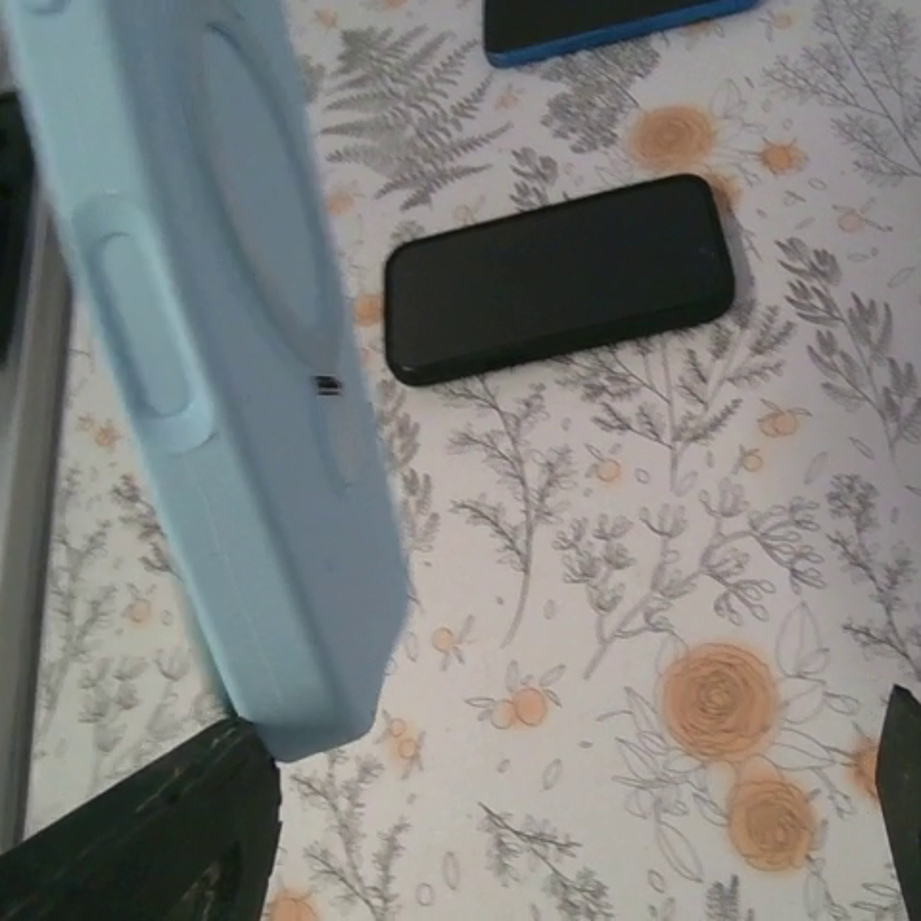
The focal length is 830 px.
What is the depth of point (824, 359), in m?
0.322
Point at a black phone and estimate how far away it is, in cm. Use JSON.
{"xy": [601, 269], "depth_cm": 35.1}
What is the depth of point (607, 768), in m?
0.276
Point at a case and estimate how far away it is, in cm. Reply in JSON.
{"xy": [160, 77], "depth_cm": 8.8}
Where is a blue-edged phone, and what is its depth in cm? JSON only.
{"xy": [522, 39], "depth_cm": 42.9}
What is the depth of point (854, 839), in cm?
25.2
